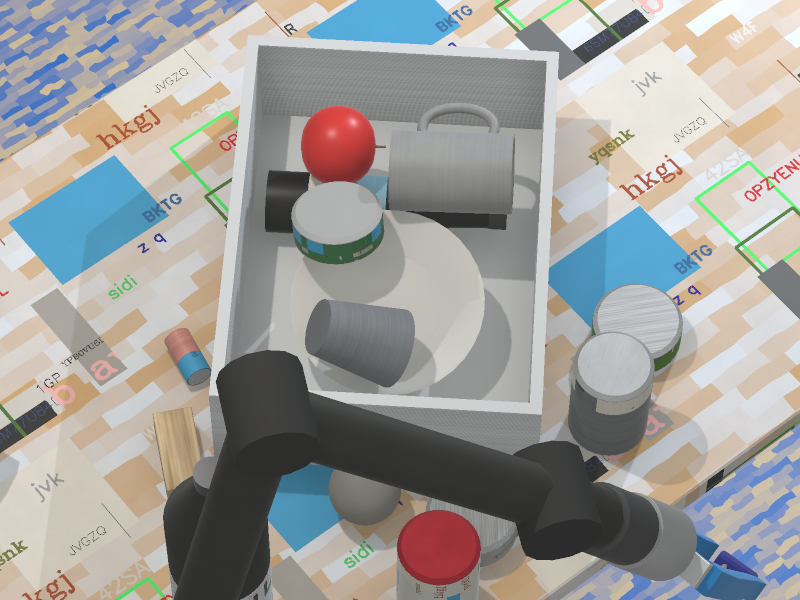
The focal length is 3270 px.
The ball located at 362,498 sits 296 centimetres from the camera.
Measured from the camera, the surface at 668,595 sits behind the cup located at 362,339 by 100 centimetres.
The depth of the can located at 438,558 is 287 centimetres.
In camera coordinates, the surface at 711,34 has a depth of 330 centimetres.
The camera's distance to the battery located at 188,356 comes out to 307 centimetres.
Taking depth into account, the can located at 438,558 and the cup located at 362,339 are 23 centimetres apart.
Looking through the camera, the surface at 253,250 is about 316 centimetres away.
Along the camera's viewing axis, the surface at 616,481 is 303 centimetres out.
